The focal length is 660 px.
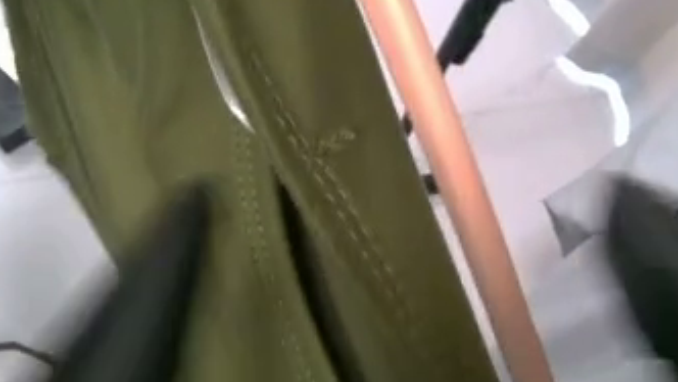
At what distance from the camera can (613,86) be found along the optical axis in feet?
5.281

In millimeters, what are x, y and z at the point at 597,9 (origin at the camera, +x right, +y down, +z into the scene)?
(625, -439, 1579)

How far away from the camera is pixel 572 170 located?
1488 mm

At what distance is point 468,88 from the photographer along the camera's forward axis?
4.983ft

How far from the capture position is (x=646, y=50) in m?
1.499

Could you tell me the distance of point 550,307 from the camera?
0.682 m

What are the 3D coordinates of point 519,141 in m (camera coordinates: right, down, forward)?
(0.413, -0.112, 1.493)

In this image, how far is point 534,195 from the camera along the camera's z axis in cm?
143.6

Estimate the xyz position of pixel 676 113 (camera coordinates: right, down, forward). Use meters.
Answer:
(0.334, -0.077, 0.640)

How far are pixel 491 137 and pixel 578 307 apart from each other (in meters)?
0.904

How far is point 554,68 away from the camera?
161.2 cm

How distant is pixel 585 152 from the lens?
1.519 meters

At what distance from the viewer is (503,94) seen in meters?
1.538
